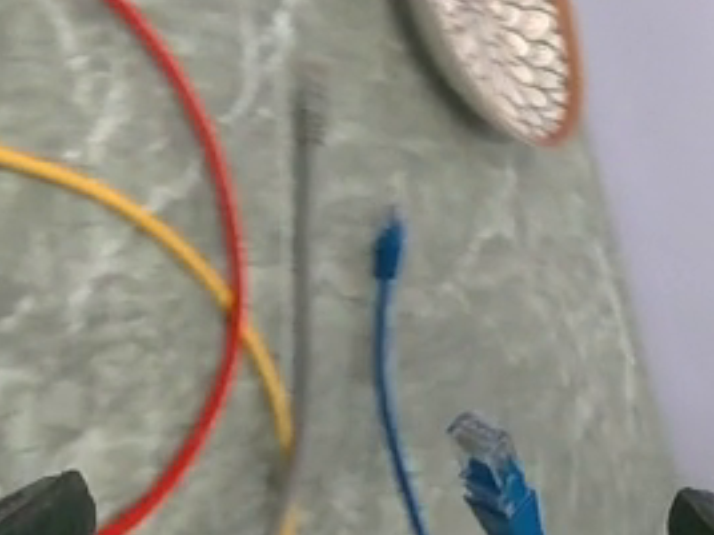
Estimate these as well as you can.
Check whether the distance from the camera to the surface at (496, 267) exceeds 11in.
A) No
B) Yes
B
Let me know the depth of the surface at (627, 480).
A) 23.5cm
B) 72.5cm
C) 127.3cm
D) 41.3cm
B
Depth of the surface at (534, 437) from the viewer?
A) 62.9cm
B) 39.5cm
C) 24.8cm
A
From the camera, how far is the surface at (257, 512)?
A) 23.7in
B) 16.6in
B
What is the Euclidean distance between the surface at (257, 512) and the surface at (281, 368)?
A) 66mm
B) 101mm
A
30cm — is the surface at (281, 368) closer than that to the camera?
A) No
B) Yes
A
